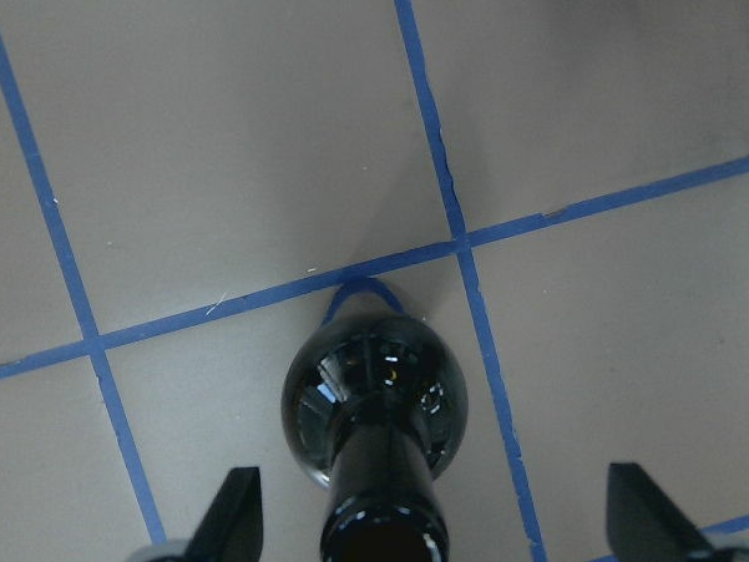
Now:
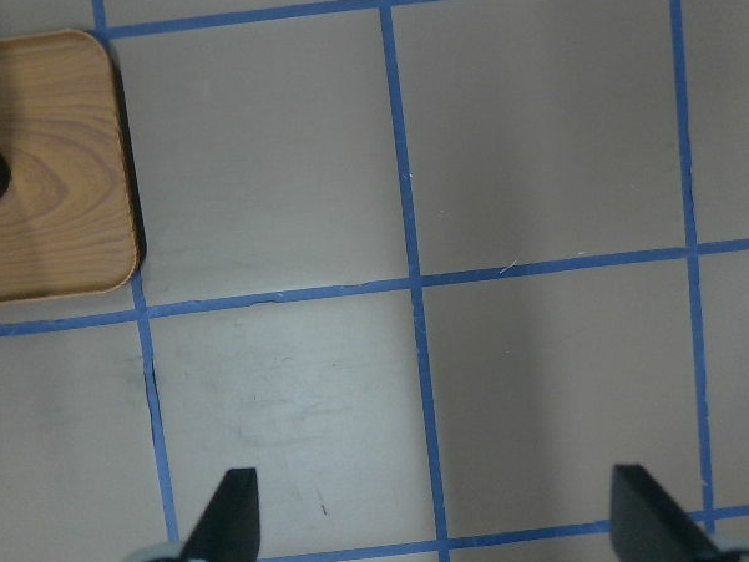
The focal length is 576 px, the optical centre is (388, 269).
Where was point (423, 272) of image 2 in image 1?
[101, 330]
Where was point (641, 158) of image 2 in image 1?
[369, 130]
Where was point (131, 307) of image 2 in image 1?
out of view
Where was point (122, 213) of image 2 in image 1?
out of view
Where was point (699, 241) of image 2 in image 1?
[469, 229]
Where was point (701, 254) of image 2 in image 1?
[474, 246]
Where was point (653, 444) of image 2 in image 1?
[456, 504]
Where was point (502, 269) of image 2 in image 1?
[209, 309]
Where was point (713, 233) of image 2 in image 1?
[486, 216]
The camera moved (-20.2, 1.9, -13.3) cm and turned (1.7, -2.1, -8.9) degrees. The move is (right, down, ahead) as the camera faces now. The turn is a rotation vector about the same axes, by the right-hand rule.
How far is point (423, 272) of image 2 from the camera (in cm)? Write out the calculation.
Same point in image 1: (101, 330)
Lens distortion: small
With the camera's turn undone = (101, 330) rotated by (-1.7, 2.1, 8.9) degrees = (119, 303)
Parallax in x = 119 − 423 = -304 px
Pixels from centre = 119 − 388 = -269 px
Depth = (focal length × move right − pixels from centre × move ahead) / parallax = (576 × (-20.2) − (-269) × (-13.3)) / (-304) = (-11635.2 − 3577.7) / (-304) = -15212.9 / (-304) = 50.0 cm
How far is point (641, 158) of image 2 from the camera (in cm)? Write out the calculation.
Same point in image 1: (369, 130)
Lens distortion: small
With the camera's turn undone = (369, 130) rotated by (-1.7, 2.1, 8.9) degrees = (410, 148)
Parallax in x = 410 − 641 = -231 px
Pixels from centre = 410 − 388 = 22 px
Depth = (focal length × move right − pixels from centre × move ahead) / parallax = (576 × (-20.2) − 22 × (-13.3)) / (-231) = (-11635.2 − (-292.6)) / (-231) = -11342.6 / (-231) = 49.1 cm
